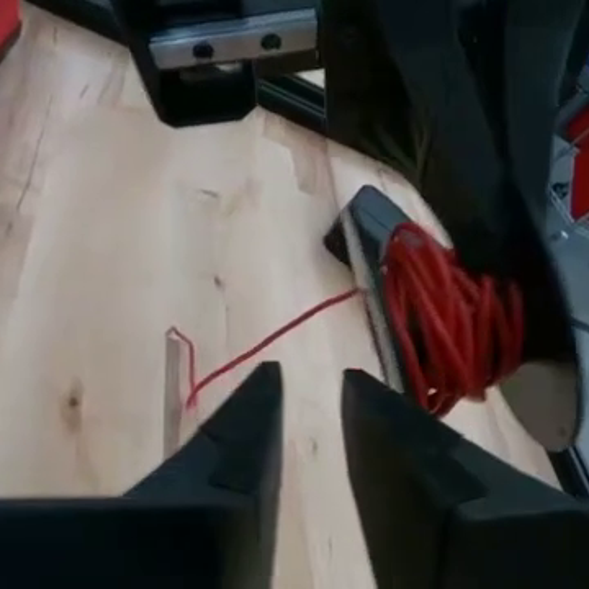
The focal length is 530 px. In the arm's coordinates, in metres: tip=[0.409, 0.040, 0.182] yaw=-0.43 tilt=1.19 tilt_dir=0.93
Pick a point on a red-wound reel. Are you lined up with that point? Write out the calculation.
Red-wound reel: at (449, 319)
Going straight down, the gripper lands: below the image
Offset right in the image ≈ 0.021 m
Offset up in the image ≈ 0.011 m
Image right, in the arm's axes = (cos(yaw), sin(yaw)) = (cos(-0.43), sin(-0.43)) = (0.909, -0.417)
Image up, in the arm's axes = (-sin(yaw), cos(yaw)) = (0.417, 0.909)
Move = offset right · image right + offset up · image up = 0.021 · (0.909, -0.417) + 0.011 · (0.417, 0.909) = (0.024, 0.001) m
Target = tip + move = (0.409, 0.040) + (0.024, 0.001) = (0.433, 0.041) m
Length of the move = √(0.024² + 0.001²) = 0.024 m
Lined up (within 0.02 m)? 0.024 ≥ 0.02, so no
